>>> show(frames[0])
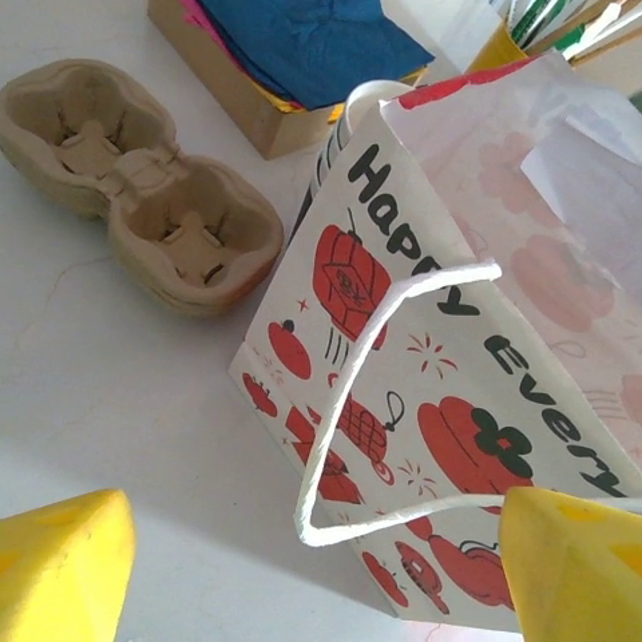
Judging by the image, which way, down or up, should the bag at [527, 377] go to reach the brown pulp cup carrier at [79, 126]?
up
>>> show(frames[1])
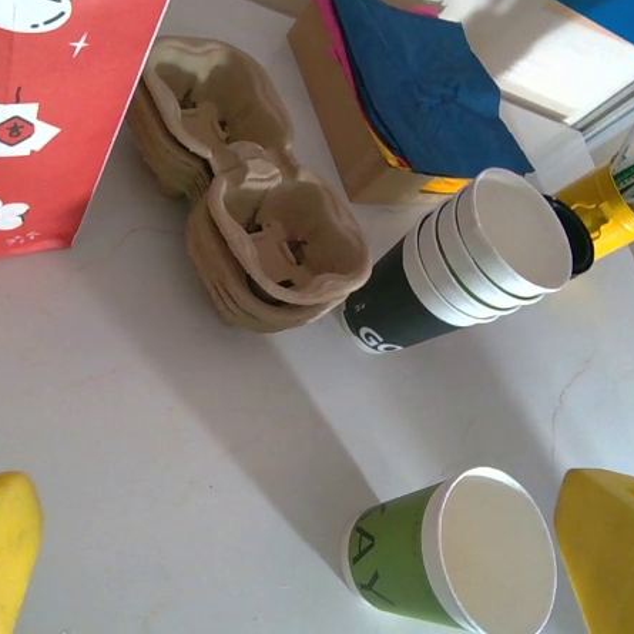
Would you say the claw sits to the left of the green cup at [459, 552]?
Yes
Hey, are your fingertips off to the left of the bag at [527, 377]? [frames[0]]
Yes
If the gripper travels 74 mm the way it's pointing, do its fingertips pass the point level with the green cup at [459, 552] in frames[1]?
No
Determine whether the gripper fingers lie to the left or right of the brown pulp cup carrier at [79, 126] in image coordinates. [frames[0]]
right
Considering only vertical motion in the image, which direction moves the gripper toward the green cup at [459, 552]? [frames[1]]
down
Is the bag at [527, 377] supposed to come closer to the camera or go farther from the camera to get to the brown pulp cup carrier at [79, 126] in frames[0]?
farther
